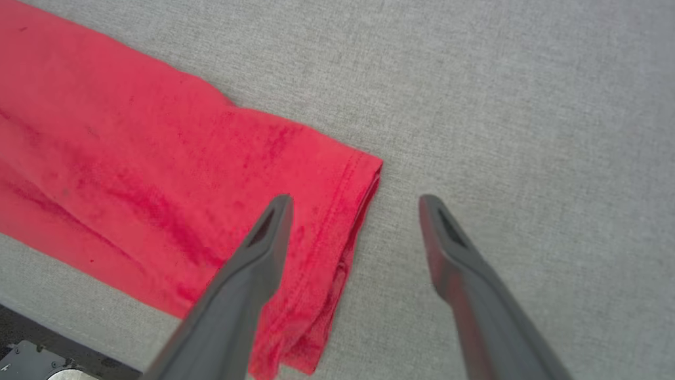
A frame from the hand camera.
Quick one: depth of the hem seen at (363,195)?
(A) 4.2 cm (B) 36.5 cm (C) 8.7 cm (D) 17.8 cm
D
Who is nearer to the camera, the spot at pixel (81,35) or the spot at pixel (632,306)?
(A) the spot at pixel (632,306) (B) the spot at pixel (81,35)
A
Need to know the nearer one: the spot at pixel (325,249) or the spot at pixel (489,335).
(A) the spot at pixel (489,335) (B) the spot at pixel (325,249)
A
